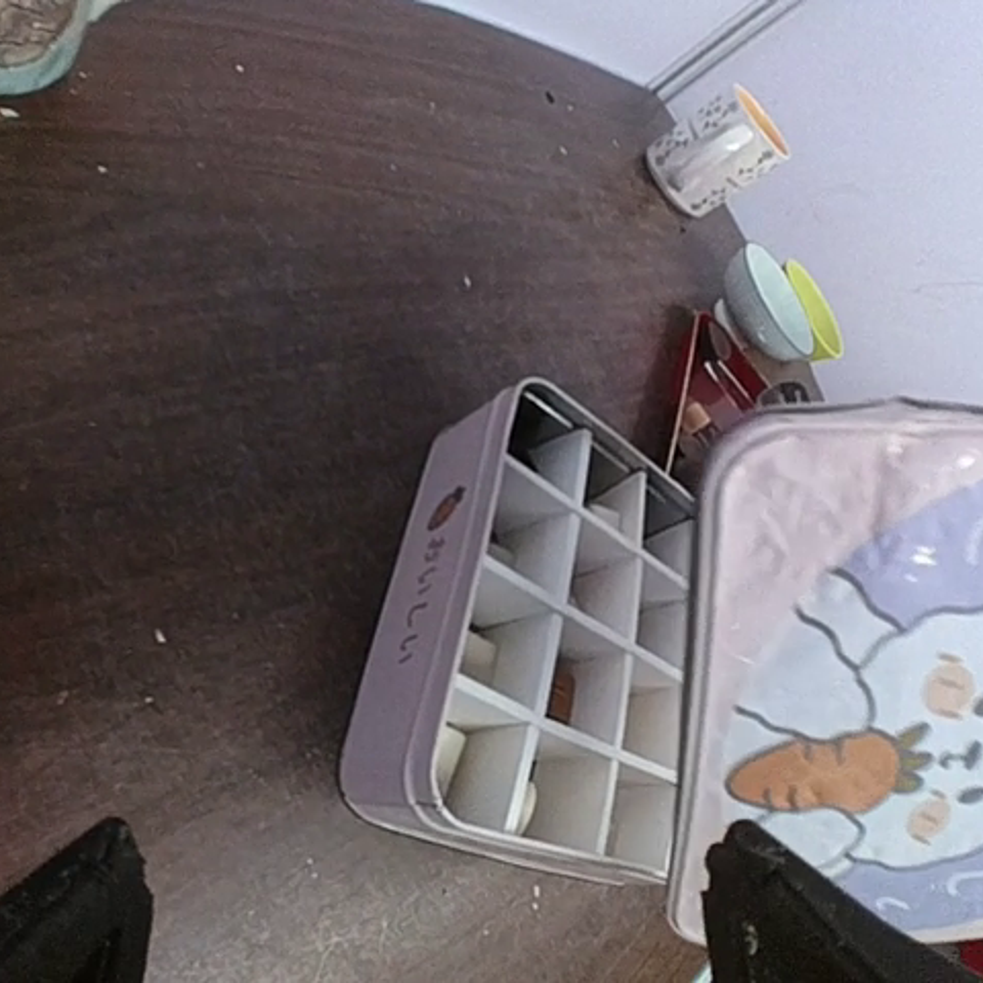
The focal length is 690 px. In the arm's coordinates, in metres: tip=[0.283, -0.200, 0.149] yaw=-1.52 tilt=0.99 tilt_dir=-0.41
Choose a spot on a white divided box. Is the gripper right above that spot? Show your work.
White divided box: pixel (515, 732)
Where the gripper would land: (185, 821)
Gap right in the image ≈ 0.101 m
Gap up in the image ≈ 0.035 m
Image right, in the arm's axes = (cos(yaw), sin(yaw)) = (cos(-1.52), sin(-1.52)) = (0.051, -0.999)
Image up, in the arm's axes = (-sin(yaw), cos(yaw)) = (0.999, 0.051)
Move = gap right × image right + gap up × image up = 0.101 × (0.051, -0.999) + 0.035 × (0.999, 0.051) = (0.040, -0.099) m
New position = tip + move = (0.283, -0.200) + (0.040, -0.099) = (0.323, -0.299) m
Length of the move = √(0.040² + (-0.099)²) = 0.107 m
Lined up (within 0.02 m)? 0.107 ≥ 0.02, so no
